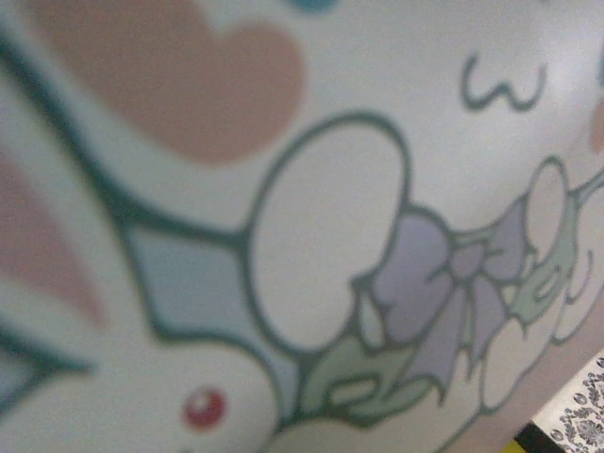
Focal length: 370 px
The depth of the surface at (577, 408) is 50 centimeters.
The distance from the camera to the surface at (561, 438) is 50 centimeters.
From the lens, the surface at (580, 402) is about 50 centimeters away.
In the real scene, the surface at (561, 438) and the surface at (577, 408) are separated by 5 centimeters, point to point.
